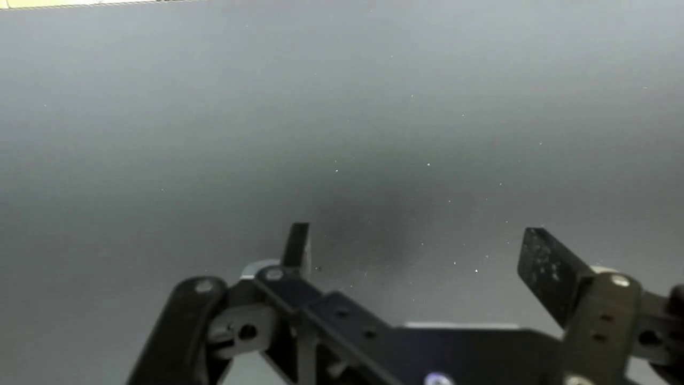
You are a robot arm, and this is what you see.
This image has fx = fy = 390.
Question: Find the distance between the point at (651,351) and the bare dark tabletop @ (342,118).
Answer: 42.2 centimeters

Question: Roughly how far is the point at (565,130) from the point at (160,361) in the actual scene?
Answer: 54.0 centimeters

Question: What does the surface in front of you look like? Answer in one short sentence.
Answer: It is a plain, dark grey surface with a few tiny pale specks on it.

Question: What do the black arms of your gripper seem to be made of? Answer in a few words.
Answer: Black metal or hard plastic

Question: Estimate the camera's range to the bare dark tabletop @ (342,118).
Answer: 50.0 centimeters

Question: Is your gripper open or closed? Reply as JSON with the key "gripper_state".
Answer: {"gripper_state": "open"}

